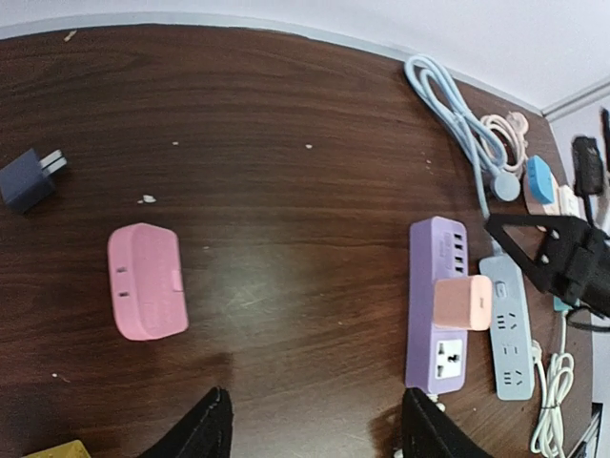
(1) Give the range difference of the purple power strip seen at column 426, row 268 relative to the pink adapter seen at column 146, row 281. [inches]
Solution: 4.4 inches
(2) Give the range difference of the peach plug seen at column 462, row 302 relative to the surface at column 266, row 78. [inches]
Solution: -1.6 inches
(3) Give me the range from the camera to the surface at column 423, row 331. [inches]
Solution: 10.1 inches
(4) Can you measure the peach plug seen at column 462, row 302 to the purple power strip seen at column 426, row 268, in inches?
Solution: 2.0 inches
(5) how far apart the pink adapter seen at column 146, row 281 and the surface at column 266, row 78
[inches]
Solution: 8.1 inches
